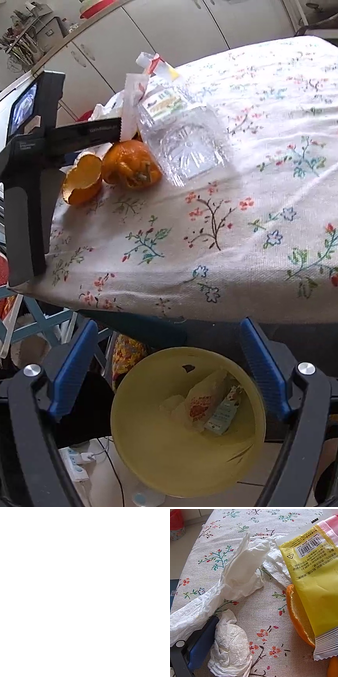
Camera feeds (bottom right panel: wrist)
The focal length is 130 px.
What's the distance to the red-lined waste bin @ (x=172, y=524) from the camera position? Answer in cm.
83.9cm
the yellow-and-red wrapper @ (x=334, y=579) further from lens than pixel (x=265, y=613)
no
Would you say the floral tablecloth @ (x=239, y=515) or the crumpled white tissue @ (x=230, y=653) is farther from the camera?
the floral tablecloth
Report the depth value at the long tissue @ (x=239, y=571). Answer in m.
0.119m
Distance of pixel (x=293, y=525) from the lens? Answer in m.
0.194m
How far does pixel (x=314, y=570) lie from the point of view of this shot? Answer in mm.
85mm
